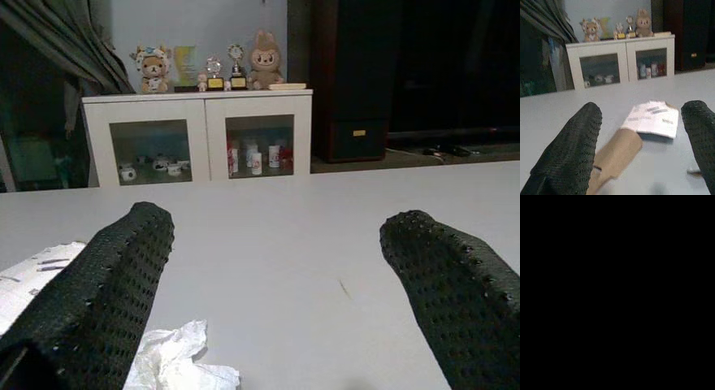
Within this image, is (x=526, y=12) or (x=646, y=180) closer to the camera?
(x=646, y=180)

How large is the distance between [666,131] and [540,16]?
124.5cm

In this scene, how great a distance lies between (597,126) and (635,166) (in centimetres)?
17.8

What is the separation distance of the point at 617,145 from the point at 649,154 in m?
0.06

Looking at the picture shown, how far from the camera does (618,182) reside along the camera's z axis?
0.729 feet

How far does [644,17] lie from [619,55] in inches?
19.56

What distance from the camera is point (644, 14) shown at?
131.3 centimetres

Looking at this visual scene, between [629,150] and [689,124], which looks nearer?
[689,124]

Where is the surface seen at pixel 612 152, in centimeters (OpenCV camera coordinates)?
(-0.8, 8.7, 26.0)

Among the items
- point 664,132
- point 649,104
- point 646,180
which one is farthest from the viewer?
point 649,104

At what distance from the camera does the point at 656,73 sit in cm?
120.3

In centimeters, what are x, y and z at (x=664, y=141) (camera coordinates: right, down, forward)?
(8.5, 7.9, 29.5)

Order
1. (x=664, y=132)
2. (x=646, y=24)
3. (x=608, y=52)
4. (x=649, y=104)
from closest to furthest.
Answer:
(x=664, y=132)
(x=649, y=104)
(x=608, y=52)
(x=646, y=24)

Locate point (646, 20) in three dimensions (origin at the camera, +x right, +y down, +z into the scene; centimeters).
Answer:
(23.5, -61.8, 130.5)

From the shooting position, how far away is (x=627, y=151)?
26.4 centimetres

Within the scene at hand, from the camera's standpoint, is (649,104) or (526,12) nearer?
(649,104)

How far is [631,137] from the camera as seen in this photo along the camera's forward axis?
28.1 centimetres

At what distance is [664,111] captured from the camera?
345mm

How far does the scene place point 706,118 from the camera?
0.08 m

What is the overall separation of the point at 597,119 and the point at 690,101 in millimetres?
56

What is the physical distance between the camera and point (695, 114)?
85 mm

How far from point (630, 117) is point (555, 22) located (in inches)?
45.19

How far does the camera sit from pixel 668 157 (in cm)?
25.5
